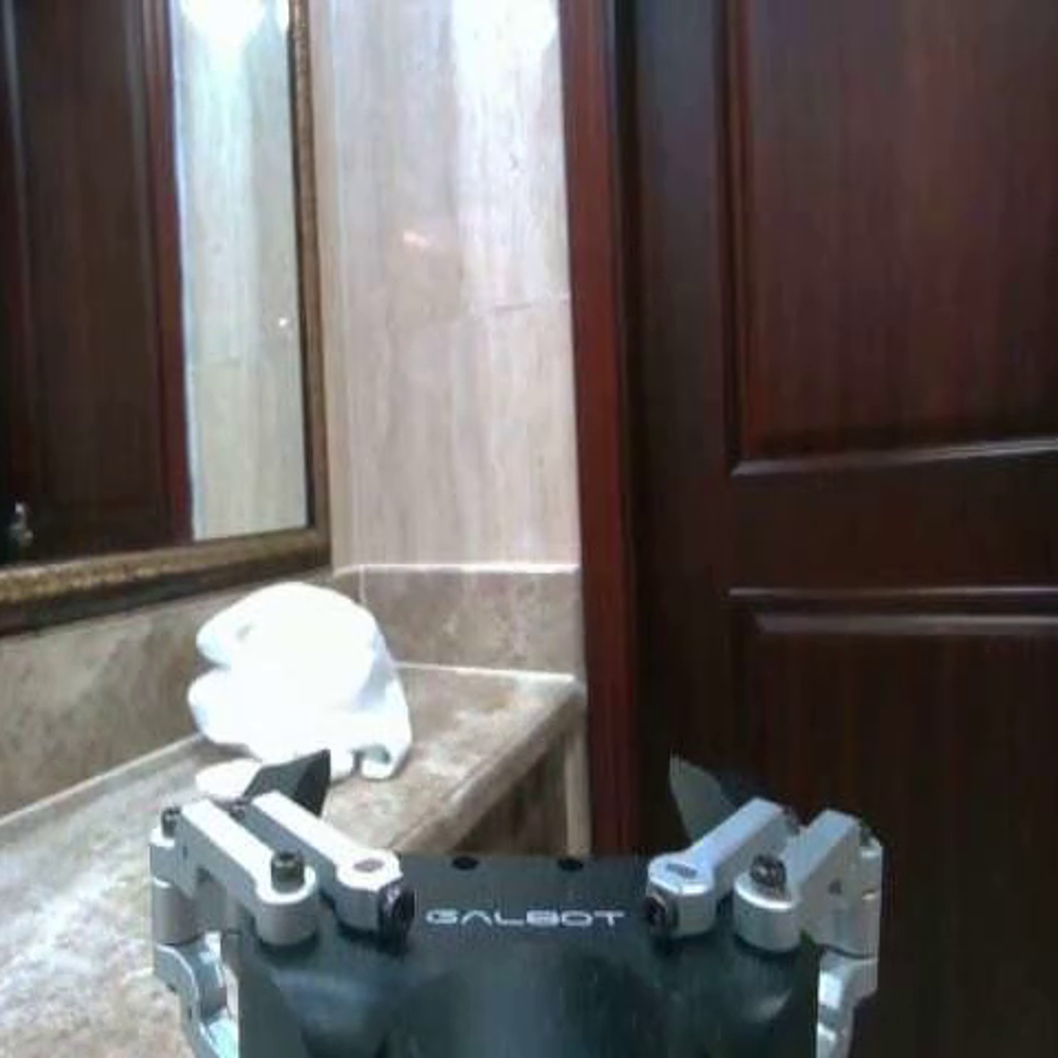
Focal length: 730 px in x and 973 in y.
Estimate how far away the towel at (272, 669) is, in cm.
80.5
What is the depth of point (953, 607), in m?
0.919
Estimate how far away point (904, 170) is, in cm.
91.9
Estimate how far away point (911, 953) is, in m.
0.961
